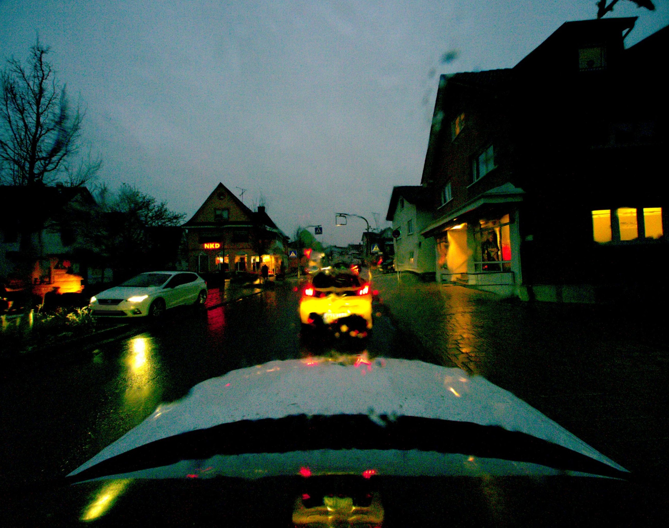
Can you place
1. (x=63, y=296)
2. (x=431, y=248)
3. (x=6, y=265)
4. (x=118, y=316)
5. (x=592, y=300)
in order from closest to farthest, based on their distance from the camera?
(x=118, y=316), (x=592, y=300), (x=63, y=296), (x=431, y=248), (x=6, y=265)

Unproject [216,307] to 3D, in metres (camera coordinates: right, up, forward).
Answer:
(-4.93, -1.76, 10.02)

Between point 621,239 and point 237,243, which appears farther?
point 237,243

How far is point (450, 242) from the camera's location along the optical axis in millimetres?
13902

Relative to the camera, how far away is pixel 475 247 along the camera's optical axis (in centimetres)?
1140

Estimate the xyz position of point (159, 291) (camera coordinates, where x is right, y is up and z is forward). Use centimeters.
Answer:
(-576, -92, 802)

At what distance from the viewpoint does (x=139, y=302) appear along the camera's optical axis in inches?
290

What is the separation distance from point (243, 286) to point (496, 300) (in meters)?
15.7

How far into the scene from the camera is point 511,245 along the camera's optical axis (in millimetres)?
8689

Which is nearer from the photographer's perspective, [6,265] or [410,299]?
[410,299]

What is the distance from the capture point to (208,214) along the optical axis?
3423cm

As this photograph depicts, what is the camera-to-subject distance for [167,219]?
50.7 ft

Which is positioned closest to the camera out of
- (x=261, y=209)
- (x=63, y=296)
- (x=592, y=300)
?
(x=592, y=300)

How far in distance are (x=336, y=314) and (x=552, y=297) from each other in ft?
25.3

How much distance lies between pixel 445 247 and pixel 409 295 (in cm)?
608

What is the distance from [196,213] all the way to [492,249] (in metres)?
35.5

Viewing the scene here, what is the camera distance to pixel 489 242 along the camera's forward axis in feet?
33.4

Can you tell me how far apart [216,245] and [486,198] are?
110 feet

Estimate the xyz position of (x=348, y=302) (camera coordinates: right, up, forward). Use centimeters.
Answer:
(20, -85, 546)

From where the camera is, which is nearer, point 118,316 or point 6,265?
point 118,316

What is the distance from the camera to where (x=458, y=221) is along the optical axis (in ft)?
36.7

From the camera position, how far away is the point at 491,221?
11.3m

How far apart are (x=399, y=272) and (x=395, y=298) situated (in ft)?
57.9
